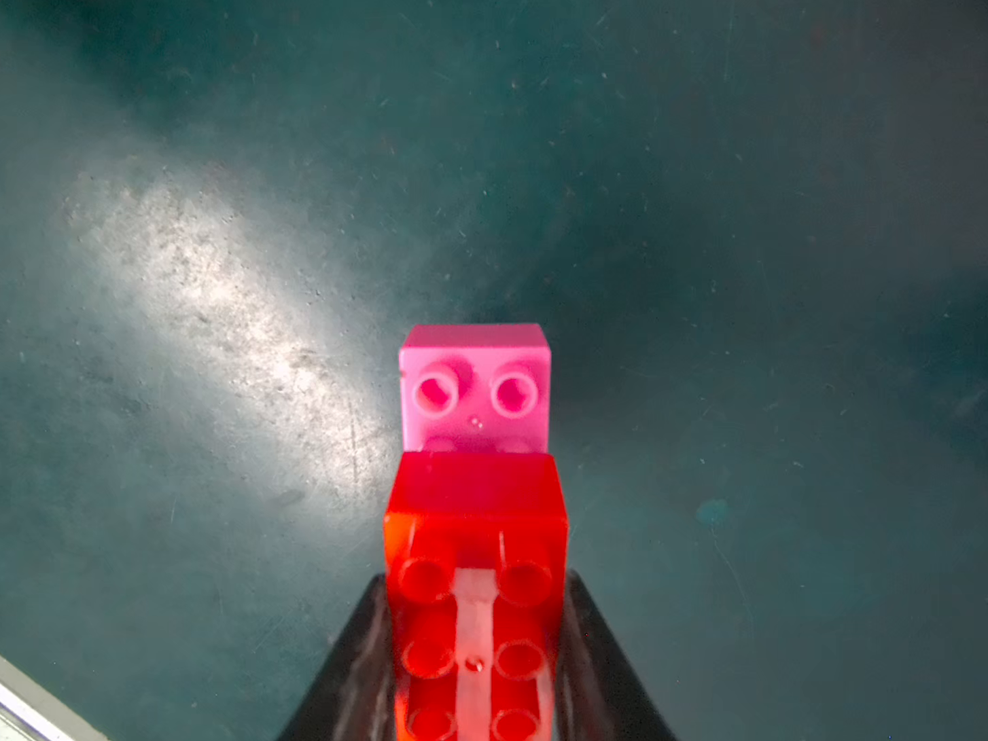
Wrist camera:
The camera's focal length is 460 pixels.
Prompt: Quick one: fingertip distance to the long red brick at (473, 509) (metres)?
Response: 0.027 m.

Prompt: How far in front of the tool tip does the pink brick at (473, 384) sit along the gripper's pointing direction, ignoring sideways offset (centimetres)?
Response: 2.2 cm.

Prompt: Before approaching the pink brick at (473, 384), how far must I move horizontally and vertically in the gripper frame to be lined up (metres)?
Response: 0.002 m right and 0.036 m up.

